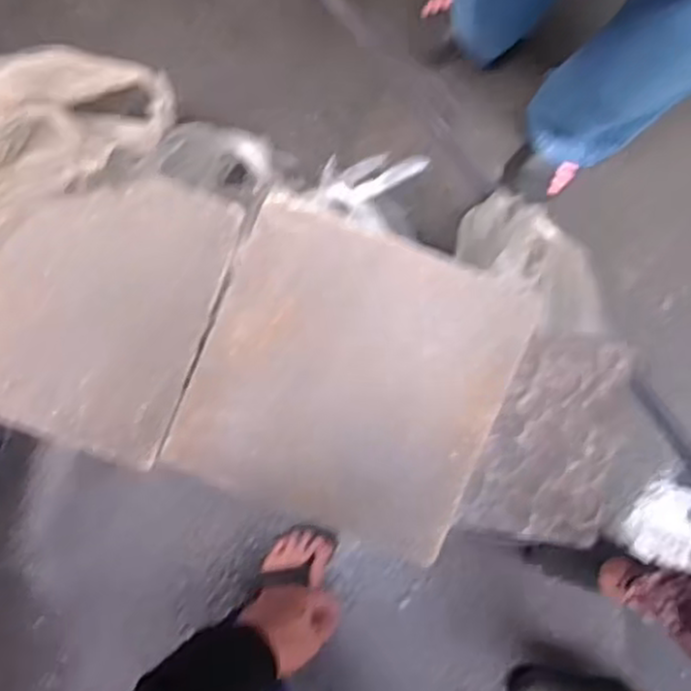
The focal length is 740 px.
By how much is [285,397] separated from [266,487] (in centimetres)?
11.7

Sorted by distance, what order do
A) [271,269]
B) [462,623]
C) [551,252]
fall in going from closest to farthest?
[271,269] < [551,252] < [462,623]

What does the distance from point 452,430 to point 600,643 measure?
677 millimetres

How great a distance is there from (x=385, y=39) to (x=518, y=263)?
1.669 ft

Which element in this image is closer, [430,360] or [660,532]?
[430,360]

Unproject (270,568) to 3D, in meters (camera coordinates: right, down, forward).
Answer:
(-0.127, 0.383, 1.253)

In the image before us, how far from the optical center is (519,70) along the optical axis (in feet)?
3.995

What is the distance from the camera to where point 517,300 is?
0.921 meters

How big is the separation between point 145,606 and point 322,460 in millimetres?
555

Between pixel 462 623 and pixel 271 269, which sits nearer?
pixel 271 269

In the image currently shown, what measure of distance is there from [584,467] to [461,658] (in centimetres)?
49.0

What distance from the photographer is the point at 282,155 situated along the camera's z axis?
126.8 centimetres

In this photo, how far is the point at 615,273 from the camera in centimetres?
135.2

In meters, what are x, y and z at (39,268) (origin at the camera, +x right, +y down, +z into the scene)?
(-0.378, -0.093, 0.924)

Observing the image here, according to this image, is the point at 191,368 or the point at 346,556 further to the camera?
the point at 346,556

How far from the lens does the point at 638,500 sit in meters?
1.348

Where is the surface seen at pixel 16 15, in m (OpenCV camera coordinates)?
(-0.543, -0.543, 1.253)

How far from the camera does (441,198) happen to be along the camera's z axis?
4.297 ft

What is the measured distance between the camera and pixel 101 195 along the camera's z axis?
929 millimetres

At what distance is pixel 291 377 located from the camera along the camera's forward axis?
35.68 inches

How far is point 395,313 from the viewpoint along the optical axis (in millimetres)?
910

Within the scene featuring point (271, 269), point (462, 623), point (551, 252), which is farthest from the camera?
point (462, 623)

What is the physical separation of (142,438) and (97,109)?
40.1 cm
